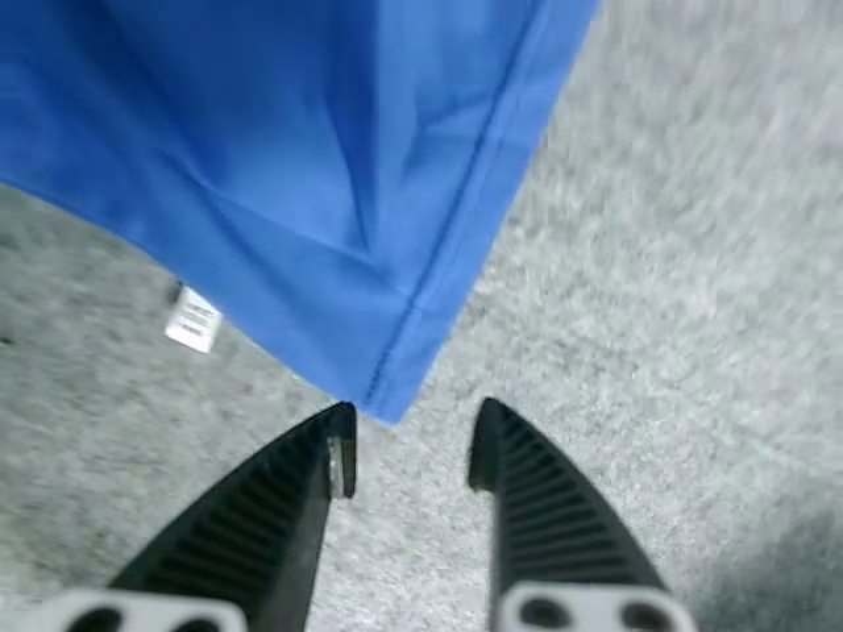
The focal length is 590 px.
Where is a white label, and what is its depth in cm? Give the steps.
Pixel: (192, 321)
Edges: (185, 345), (204, 298)
Span in pixels = sqrt((204 - 185)**2 + (345 - 298)**2) = 51 px
Actual span ~ 1.8 cm
Depth = focal length * actual span / span in pixels = 590 * 1.8 / 51 = 20.8 cm
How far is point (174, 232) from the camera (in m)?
0.191
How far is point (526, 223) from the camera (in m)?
0.201
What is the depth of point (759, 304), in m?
0.215
